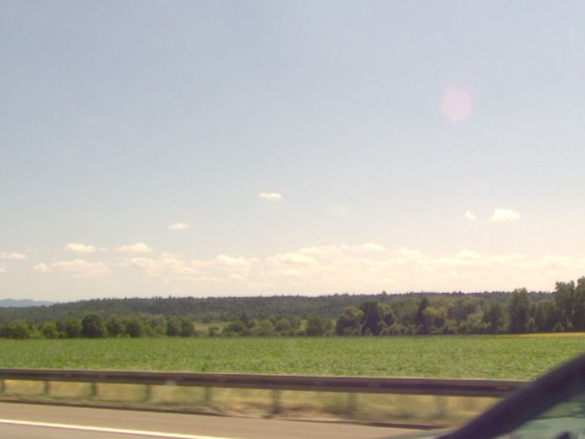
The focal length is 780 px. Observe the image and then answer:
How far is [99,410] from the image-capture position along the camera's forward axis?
690 inches

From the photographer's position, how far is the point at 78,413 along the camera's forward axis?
1676cm

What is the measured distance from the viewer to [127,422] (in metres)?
14.9

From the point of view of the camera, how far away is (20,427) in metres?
14.4

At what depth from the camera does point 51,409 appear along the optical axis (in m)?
18.0

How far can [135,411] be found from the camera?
17074 mm

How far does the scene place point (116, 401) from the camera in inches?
726
